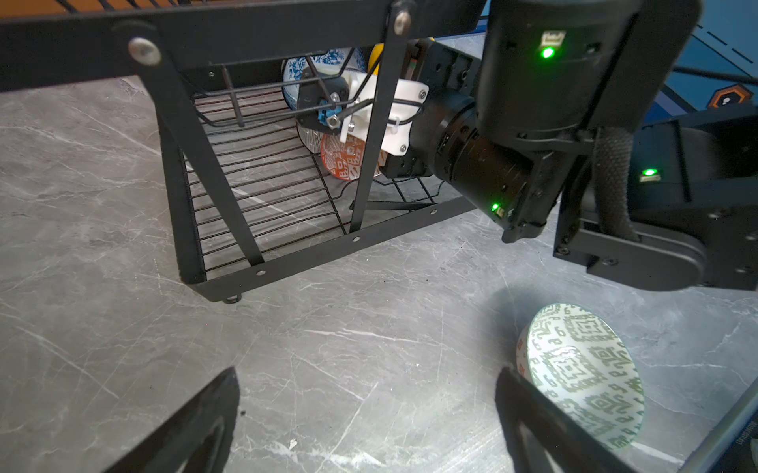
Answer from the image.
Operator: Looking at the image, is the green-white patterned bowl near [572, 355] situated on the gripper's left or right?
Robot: Right
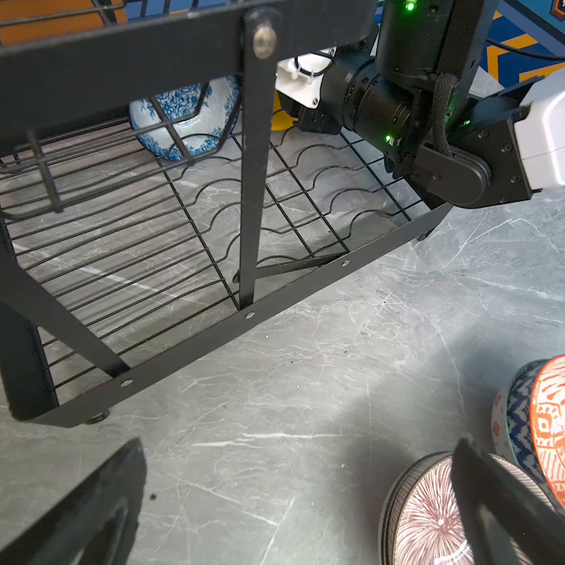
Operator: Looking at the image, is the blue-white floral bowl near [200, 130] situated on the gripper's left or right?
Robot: Left
